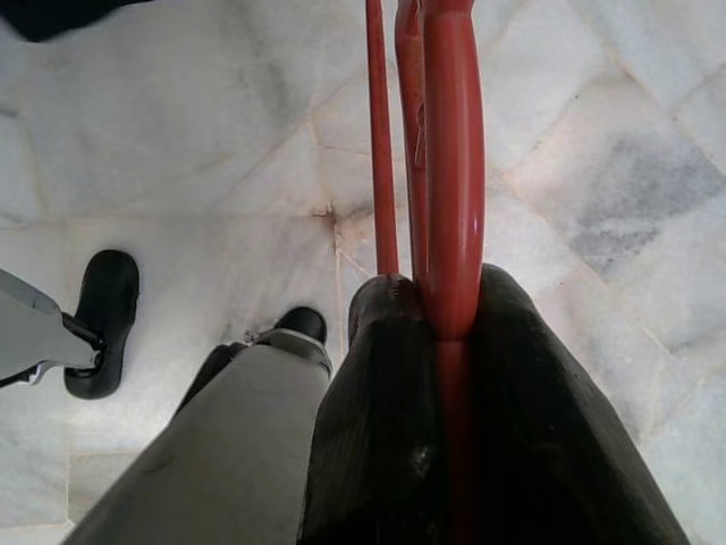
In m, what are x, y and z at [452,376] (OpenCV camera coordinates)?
(0.013, 0.016, 0.067)

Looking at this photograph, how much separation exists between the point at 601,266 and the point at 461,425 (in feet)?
2.235

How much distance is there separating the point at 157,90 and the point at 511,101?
1.603ft

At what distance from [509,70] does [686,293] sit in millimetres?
420

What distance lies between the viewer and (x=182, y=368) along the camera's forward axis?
2.011 feet

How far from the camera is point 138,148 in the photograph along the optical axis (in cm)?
60.4

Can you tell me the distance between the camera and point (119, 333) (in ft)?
1.913

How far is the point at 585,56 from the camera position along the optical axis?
0.655 metres

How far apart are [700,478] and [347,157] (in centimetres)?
70.5

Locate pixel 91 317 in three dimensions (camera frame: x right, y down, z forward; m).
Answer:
(-0.341, 0.063, 0.566)

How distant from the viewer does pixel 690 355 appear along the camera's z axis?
0.670 metres

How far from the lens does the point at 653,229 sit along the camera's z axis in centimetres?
66.4

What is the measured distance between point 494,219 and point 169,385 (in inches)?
19.80

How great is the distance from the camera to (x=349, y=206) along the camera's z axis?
24.59 inches

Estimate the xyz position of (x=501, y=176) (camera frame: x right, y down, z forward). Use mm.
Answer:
(197, -128, 644)

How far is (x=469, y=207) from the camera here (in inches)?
2.66

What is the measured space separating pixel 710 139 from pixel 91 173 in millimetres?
887

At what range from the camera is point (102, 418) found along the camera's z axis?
0.604 metres
